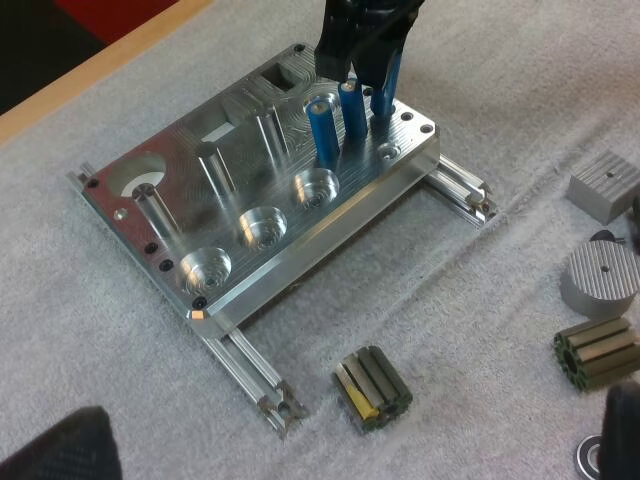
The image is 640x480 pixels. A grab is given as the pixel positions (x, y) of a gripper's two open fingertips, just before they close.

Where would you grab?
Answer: [[135, 232], [183, 203]]

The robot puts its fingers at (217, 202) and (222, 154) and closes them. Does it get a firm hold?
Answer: Yes

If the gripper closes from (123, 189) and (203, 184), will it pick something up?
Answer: No

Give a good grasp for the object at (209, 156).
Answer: [[196, 188], [242, 167]]

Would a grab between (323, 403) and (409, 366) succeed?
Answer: Yes

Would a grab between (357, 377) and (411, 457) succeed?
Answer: No

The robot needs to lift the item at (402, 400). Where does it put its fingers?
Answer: [[332, 416], [409, 370]]

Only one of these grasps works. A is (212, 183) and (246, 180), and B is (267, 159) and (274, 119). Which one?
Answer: B

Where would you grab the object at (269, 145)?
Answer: [[251, 146], [296, 131]]

